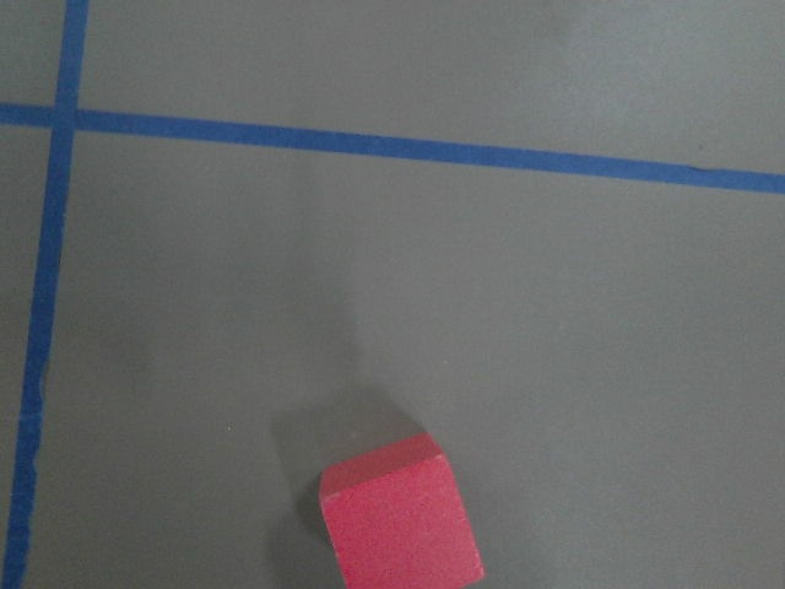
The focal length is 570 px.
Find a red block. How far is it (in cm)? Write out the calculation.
Position in the image: (394, 512)
Opposite edges: (334, 546), (462, 503)
Size in the image = √((462 − 334)² + (546 − 503)²) = 135 px
Physical size ≈ 5.1 cm
Depth = focal length × physical size ÷ size in the image = 570 × 5.1 ÷ 135 = 21.5 cm
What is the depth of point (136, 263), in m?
0.259
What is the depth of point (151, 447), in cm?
25.6
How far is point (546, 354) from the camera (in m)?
0.273
